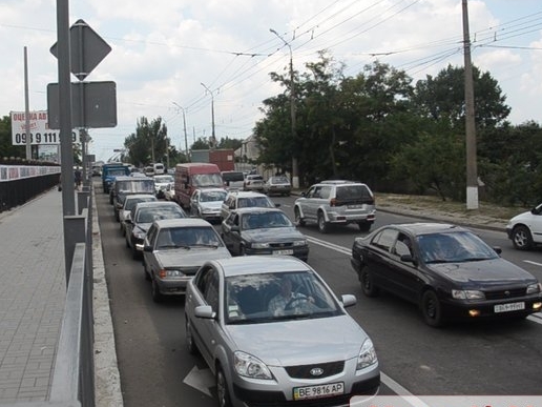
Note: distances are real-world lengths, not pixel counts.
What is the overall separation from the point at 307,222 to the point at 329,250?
615 cm

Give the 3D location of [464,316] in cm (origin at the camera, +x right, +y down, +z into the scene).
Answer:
(252, 147, 870)

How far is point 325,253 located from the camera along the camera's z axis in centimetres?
1686

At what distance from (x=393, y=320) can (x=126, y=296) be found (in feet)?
15.9

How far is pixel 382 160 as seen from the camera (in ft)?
162

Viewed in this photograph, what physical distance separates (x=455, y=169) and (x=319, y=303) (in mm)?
29162

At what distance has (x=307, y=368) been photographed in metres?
5.66

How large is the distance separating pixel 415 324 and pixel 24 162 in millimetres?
38933

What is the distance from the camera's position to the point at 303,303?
6.91 meters

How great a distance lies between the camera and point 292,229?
15548mm

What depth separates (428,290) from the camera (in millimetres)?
9361

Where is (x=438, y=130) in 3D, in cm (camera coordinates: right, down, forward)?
(1344, -585, 5334)

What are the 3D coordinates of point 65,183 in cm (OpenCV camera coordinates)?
(-237, -23, 731)

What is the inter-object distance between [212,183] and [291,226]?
17670mm

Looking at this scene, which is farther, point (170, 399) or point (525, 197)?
point (525, 197)

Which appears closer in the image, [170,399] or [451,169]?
[170,399]

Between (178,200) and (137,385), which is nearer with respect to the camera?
(137,385)

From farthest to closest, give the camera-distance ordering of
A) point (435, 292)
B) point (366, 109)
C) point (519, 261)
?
point (366, 109), point (519, 261), point (435, 292)

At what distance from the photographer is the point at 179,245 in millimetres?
12078

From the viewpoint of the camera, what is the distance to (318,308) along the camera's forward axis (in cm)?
687

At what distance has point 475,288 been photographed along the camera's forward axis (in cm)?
876

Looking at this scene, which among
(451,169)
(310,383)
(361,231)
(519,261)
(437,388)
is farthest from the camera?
(451,169)

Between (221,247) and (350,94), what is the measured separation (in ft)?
123
